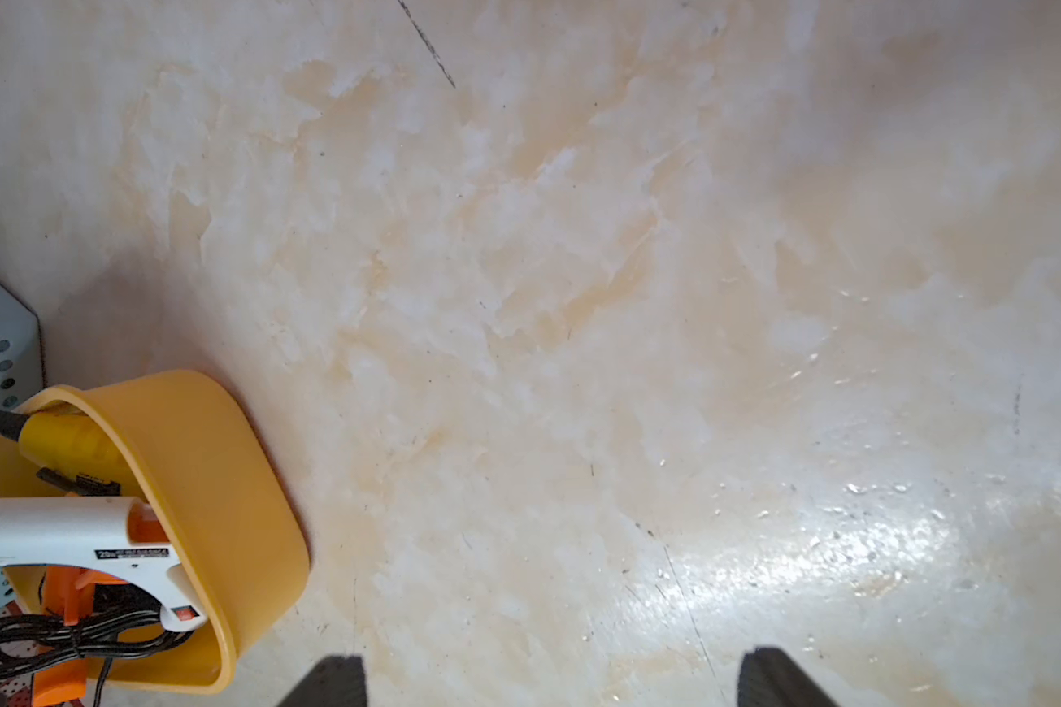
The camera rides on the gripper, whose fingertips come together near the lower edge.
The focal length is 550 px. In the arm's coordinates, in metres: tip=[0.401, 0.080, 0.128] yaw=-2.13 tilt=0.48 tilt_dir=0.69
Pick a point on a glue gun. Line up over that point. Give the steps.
Glue gun: pixel (93, 533)
Spot straight below the gripper: (695, 438)
Offset right in the picture ≈ -0.274 m
Offset up in the picture ≈ -0.073 m
Picture right, in the arm's axes = (cos(yaw), sin(yaw)) = (cos(-2.13), sin(-2.13)) = (-0.531, -0.848)
Picture up, in the arm's axes = (-sin(yaw), cos(yaw)) = (0.848, -0.531)
Move = offset right × picture right + offset up × picture up = -0.274 × (-0.531, -0.848) + (-0.073) × (0.848, -0.531) = (0.084, 0.271) m
New position = tip + move = (0.401, 0.080) + (0.084, 0.271) = (0.485, 0.351) m
Distance to move = √(0.084² + 0.271²) = 0.284 m
Lined up before the move (within 0.02 m)? 0.284 ≥ 0.02, so no
